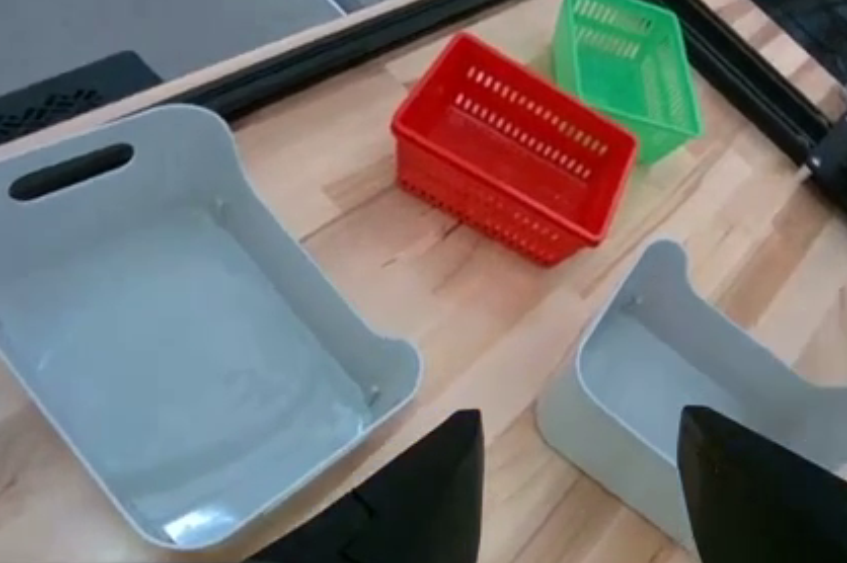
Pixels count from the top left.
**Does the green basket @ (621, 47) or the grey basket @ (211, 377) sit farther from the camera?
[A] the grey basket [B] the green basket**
B

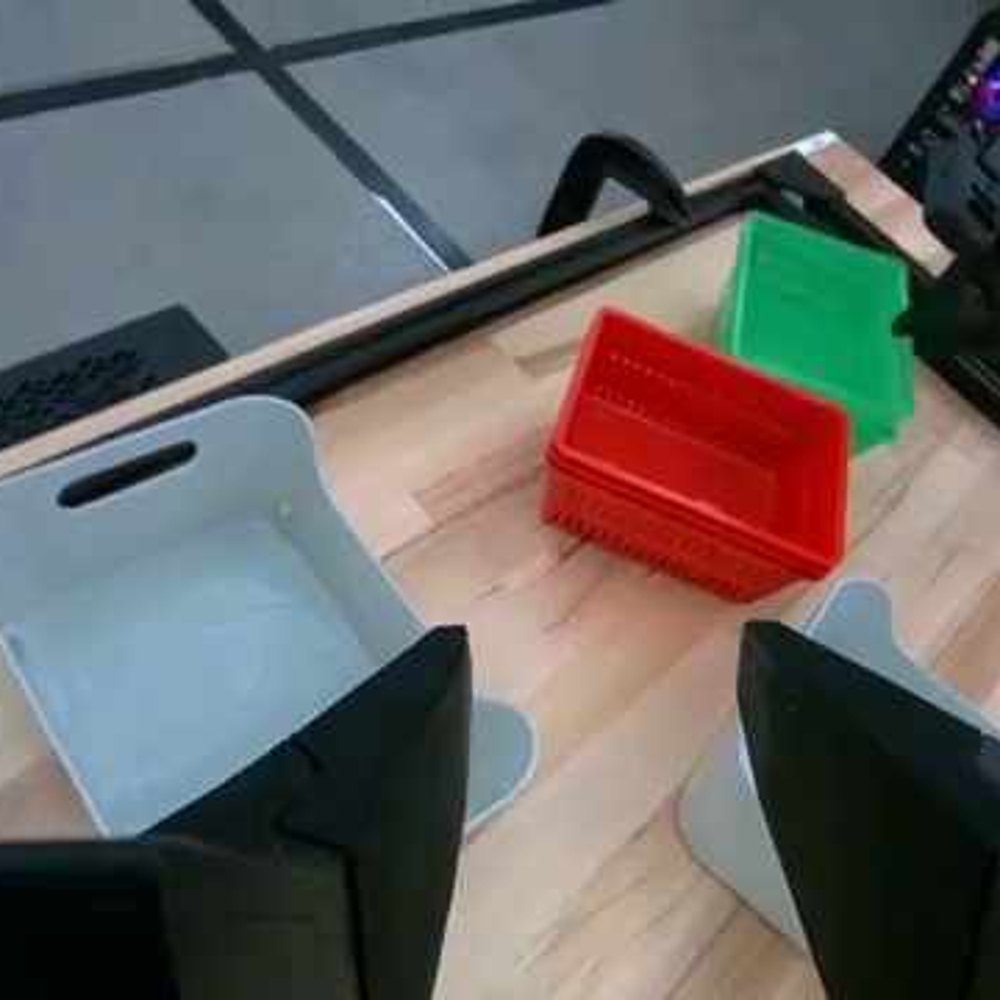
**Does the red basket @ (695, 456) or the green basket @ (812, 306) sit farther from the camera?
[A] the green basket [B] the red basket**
A

